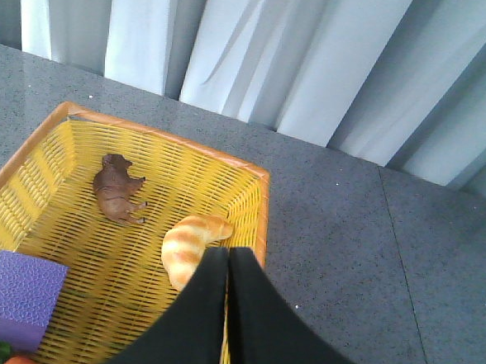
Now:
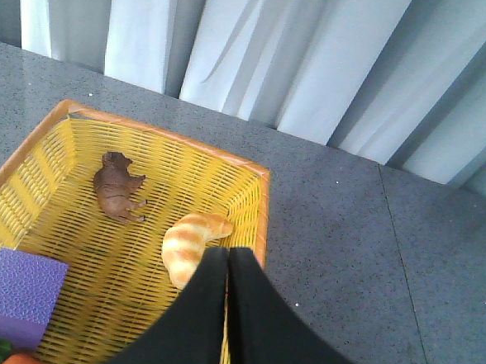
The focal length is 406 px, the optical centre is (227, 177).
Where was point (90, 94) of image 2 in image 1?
[90, 96]
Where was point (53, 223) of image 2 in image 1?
[52, 225]
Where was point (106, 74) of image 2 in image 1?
[106, 76]
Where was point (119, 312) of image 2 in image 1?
[119, 314]
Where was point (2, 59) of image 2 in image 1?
[3, 61]
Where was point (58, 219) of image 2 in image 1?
[57, 221]
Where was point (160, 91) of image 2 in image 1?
[160, 93]
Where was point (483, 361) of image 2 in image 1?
[484, 363]
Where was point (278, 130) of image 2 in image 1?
[278, 131]
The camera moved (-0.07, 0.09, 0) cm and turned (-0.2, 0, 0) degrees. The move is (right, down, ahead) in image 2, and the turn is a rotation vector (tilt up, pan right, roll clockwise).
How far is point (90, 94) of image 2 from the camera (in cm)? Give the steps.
In image 1: (90, 96)
Lens distortion: small
Without the rotation = (90, 96) rotated by (0.2, 0, 0) degrees = (90, 95)
Disparity in y = 95 − 94 = 1 px, too small to triangulate
Estimated depth ≈ 65.4 cm
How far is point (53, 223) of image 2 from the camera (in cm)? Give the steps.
In image 1: (52, 225)
Lens distortion: small
Without the rotation = (52, 225) rotated by (0.2, 0, 0) degrees = (52, 224)
Disparity in x = 52 − 53 = -1 px, too small to triangulate
Estimated depth ≈ 46.4 cm
